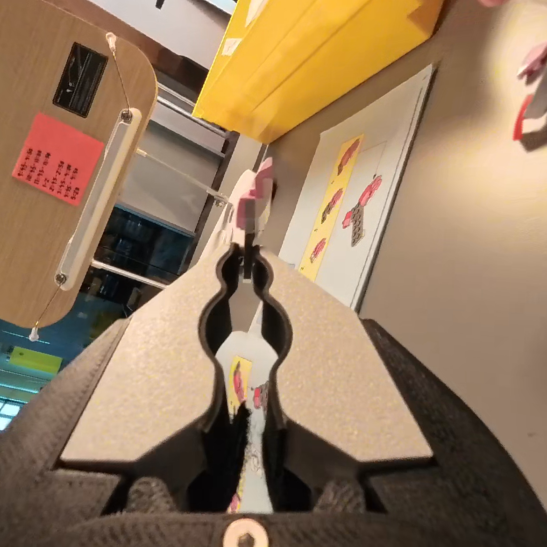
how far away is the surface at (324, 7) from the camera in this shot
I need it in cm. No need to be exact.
26

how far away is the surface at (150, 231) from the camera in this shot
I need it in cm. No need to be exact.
433

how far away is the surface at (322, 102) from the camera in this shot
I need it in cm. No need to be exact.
37

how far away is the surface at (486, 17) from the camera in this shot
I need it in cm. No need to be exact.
23

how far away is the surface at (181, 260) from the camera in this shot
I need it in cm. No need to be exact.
434

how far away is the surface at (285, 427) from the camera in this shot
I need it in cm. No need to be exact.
7

